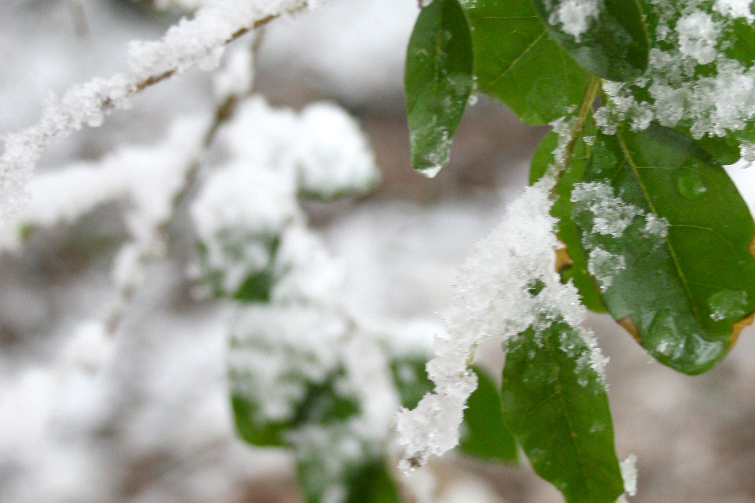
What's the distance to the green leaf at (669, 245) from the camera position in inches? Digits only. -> 7.0
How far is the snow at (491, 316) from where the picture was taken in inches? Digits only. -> 7.0
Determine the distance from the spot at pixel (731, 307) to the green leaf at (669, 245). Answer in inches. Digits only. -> 0.5
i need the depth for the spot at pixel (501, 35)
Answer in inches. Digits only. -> 7.4
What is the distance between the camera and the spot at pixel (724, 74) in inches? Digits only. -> 6.9
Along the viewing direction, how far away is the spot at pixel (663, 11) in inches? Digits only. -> 7.1
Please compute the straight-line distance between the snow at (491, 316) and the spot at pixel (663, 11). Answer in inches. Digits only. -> 2.2
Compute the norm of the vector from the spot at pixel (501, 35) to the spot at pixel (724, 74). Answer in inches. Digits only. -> 1.5
